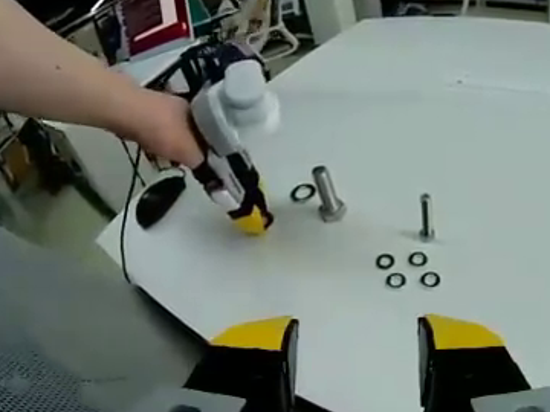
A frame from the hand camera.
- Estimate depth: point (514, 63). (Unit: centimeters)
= 51
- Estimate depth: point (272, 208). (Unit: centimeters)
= 43
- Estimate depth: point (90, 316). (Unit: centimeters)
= 41
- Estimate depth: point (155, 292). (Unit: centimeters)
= 40
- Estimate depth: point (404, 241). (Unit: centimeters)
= 32
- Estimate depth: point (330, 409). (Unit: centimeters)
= 22
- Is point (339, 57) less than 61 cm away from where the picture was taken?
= Nope
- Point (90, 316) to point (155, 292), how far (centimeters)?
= 13
